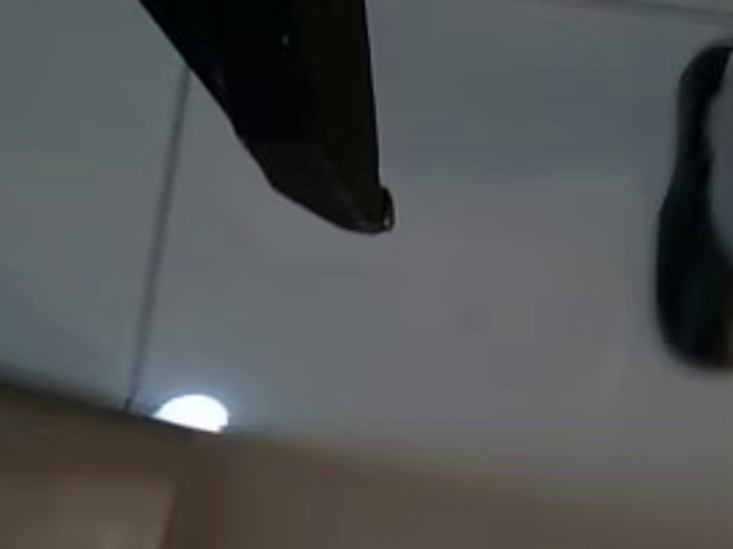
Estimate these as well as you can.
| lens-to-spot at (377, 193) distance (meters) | 0.115 |
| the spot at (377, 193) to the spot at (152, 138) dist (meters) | 0.537 |
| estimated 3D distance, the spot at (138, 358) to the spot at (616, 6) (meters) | 0.332 |
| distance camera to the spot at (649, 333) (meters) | 0.594 |
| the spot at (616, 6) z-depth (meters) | 0.627 |
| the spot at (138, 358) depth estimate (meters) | 0.613 |
